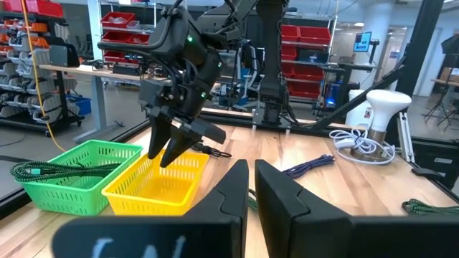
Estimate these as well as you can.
If the camera-carrying gripper advances 0.07 m, do the fingertips travel past the point even with the green basket at (70,196)? Answer yes or no.
No.
If the green basket at (70,196) were picked up and set down at the yellow basket at (152,190), which way would it have moved across the image: left or right?
right
Moving 0.64 m along the pointing direction, do the gripper's fingertips undershoot the yellow basket at (152,190)? Answer yes or no.
No.
